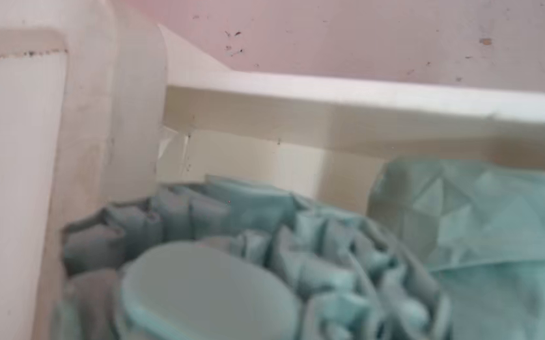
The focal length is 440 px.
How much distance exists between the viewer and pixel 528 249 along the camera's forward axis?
0.093 meters

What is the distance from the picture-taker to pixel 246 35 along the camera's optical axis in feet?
1.288

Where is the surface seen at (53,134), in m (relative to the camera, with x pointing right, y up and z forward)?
(-0.064, 0.010, 0.120)

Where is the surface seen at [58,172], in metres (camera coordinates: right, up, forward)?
(-0.057, -0.001, 0.109)

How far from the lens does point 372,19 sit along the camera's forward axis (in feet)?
1.127

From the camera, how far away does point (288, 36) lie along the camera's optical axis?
0.374 metres

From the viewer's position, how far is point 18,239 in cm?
12.3

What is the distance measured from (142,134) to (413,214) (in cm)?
6.9

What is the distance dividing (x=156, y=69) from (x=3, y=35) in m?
0.055

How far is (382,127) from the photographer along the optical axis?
4.67 inches

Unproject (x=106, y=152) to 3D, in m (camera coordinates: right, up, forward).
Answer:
(-0.041, 0.004, 0.103)

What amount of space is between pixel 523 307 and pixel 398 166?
0.040 meters

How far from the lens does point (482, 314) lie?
0.318ft

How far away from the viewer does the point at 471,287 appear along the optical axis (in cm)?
9.9

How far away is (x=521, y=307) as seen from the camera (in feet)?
0.308
